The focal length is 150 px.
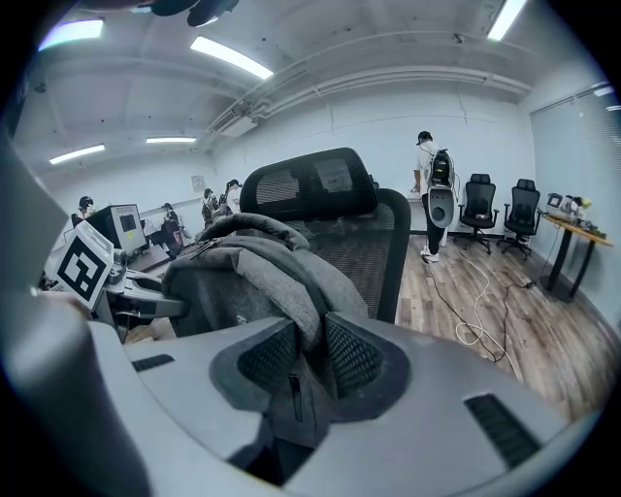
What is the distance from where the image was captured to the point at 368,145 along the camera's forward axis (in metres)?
2.324

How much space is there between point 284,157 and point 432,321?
3.878 m

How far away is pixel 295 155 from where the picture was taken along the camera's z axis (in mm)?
3060

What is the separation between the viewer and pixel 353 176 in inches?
11.75

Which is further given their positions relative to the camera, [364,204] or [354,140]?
[354,140]

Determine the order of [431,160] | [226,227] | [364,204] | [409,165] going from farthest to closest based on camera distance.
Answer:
[409,165] > [431,160] > [364,204] > [226,227]

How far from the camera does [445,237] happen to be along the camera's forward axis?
1786mm

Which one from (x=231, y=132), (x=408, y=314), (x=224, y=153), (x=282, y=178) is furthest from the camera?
(x=224, y=153)

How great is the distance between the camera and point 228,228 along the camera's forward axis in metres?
0.148

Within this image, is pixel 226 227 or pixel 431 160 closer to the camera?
pixel 226 227

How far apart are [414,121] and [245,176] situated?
14.465ft

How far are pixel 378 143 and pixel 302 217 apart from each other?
2.822m

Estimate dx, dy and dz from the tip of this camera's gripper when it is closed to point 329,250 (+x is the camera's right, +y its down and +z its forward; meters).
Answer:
(0.051, -0.033, 0.278)

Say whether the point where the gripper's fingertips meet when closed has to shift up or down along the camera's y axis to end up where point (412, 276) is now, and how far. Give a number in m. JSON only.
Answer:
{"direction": "down", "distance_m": 0.307}

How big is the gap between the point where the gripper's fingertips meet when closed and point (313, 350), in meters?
0.032

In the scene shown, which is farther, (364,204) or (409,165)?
(409,165)

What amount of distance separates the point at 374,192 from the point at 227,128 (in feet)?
14.972

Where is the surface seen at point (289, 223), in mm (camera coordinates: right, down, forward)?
(-66, -56, 409)

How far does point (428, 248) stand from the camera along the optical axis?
1630 mm

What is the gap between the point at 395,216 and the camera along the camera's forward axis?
13.27 inches

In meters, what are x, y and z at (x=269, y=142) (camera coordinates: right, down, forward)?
(-1.120, -2.601, 3.245)

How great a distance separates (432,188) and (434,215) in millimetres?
322

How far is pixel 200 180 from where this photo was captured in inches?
165.73

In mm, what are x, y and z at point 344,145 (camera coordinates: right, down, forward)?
(627, -1921, 2515)

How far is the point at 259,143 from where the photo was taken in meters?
3.384

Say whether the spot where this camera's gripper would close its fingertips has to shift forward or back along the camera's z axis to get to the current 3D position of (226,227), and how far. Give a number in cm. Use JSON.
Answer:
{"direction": "forward", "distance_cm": 4.1}

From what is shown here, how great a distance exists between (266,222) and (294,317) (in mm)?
94
